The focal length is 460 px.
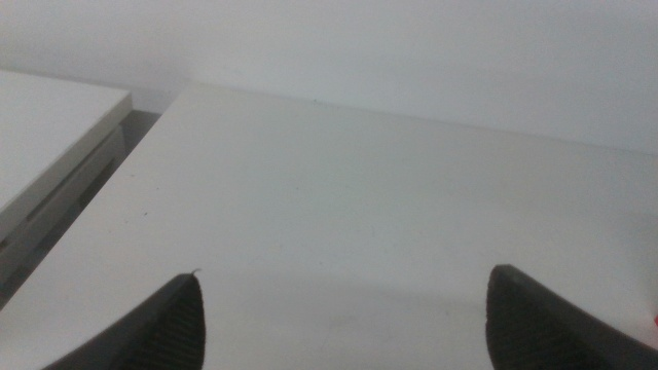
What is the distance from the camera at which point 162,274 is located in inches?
13.65

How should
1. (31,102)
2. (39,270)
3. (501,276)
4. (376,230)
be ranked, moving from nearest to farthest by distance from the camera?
(501,276) → (39,270) → (376,230) → (31,102)

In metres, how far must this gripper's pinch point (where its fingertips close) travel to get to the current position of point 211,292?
0.24

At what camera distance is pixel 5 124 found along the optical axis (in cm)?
49.0

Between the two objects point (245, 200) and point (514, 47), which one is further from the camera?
point (514, 47)

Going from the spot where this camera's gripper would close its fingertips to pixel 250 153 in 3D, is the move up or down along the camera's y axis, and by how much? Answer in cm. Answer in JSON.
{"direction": "up", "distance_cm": 6.5}

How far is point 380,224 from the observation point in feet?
1.41

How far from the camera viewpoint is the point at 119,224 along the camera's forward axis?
38.6 centimetres

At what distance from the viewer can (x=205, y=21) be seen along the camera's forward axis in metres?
0.58

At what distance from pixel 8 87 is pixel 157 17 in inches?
7.67

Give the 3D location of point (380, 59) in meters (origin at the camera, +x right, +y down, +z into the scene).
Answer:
(0.060, -0.164, 0.595)

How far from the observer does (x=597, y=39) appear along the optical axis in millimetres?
565

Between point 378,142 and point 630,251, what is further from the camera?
point 378,142

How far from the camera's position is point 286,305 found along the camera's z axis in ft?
1.11

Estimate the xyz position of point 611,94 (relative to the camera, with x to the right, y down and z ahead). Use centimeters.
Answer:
(35.6, -12.0, 60.1)

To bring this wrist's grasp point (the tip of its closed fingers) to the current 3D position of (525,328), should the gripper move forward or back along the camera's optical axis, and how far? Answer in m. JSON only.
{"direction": "back", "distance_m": 0.022}

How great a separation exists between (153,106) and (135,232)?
325mm

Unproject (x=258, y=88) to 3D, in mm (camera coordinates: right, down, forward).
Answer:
(-102, -133, 628)

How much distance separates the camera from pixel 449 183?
19.98 inches

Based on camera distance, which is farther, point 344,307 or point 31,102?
point 31,102

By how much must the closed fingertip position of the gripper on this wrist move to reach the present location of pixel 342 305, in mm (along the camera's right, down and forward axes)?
(3, 59, 226)

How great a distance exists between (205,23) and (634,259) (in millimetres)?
540

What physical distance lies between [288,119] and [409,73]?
0.554ft

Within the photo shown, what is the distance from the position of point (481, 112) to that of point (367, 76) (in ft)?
0.53

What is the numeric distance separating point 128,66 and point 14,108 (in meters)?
0.15

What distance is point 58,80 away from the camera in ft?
1.94

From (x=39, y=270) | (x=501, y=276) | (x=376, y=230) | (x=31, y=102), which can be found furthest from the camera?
(x=31, y=102)
